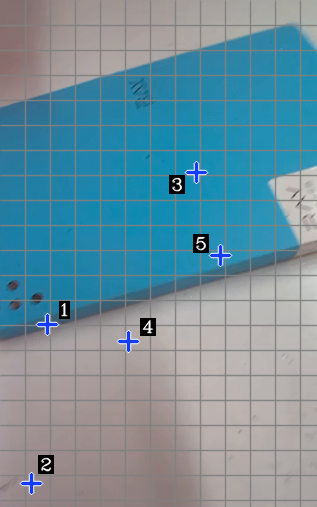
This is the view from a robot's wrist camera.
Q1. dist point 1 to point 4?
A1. roughly 2.2 inches

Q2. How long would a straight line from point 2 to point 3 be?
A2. roughly 9.7 inches

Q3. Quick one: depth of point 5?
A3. roughly 8.6 inches

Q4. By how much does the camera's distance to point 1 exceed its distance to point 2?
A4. roughly 1.8 inches

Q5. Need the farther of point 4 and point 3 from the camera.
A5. point 3

